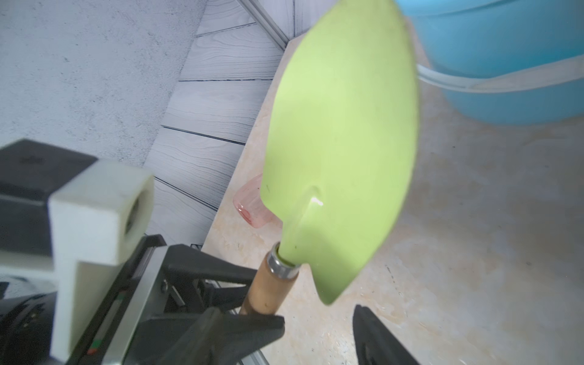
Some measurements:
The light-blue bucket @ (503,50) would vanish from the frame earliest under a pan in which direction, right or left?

Left

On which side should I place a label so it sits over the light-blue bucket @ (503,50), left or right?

Right

